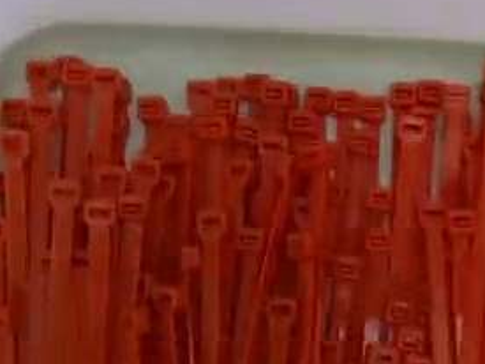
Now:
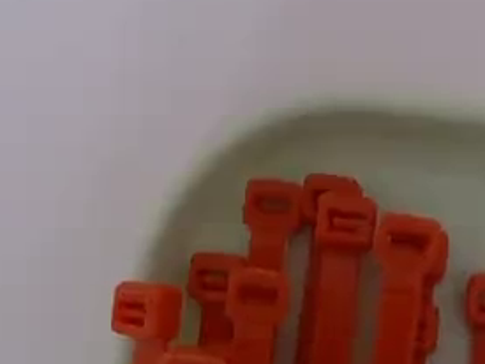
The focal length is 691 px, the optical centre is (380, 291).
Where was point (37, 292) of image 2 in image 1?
out of view
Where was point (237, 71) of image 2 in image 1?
[15, 7]
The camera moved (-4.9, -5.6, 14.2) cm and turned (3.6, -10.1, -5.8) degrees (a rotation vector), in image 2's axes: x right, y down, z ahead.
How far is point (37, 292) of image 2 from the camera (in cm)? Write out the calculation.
Same point in image 1: out of view, so can't triangulate
Depth by eye: about 12.4 cm
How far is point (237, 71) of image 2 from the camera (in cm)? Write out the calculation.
Same point in image 1: (15, 7)
Lens distortion: too large to triangulate
Depth by eye: about 12.7 cm
